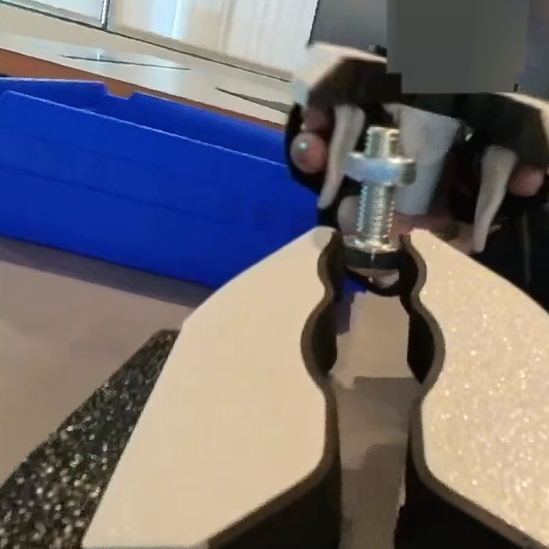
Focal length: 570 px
Looking through the camera, pixel (x=540, y=94) is about 108.0 in away.
The distance from the camera to pixel (x=211, y=407) is 3.3 in.
The z-distance from the camera to pixel (x=494, y=326) is 3.6 in.
Of pixel (x=389, y=433) and pixel (x=524, y=355), the one sitting further away is pixel (x=389, y=433).
Pixel (x=160, y=352) and pixel (x=211, y=407) are 0.6 in apart.
Pixel (x=160, y=352) lies at roughly 3.7 in from the camera.
In camera coordinates, pixel (x=301, y=328) has a depth of 3.8 in.
